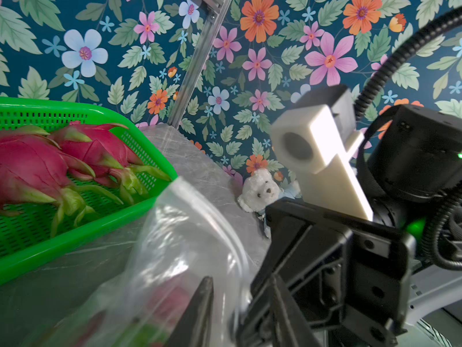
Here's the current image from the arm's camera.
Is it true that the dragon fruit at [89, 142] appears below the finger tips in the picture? No.
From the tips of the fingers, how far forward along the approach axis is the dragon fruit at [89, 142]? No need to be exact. 0.26 meters.
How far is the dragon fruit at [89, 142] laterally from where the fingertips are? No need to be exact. Roughly 0.27 meters to the left.
